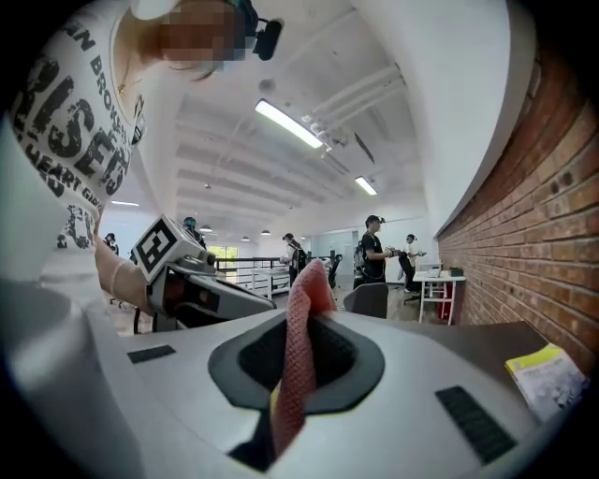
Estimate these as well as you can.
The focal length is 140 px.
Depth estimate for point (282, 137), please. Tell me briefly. 2.59 m.
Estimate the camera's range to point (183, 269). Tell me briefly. 0.12 m or so.
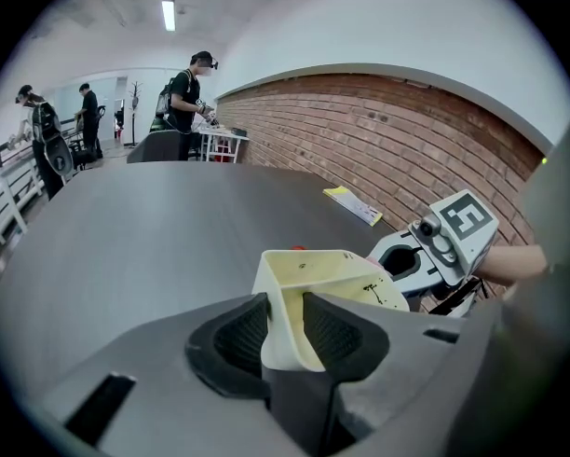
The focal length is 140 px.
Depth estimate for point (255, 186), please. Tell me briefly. 0.46 m.
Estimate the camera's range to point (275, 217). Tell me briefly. 0.34 m or so.
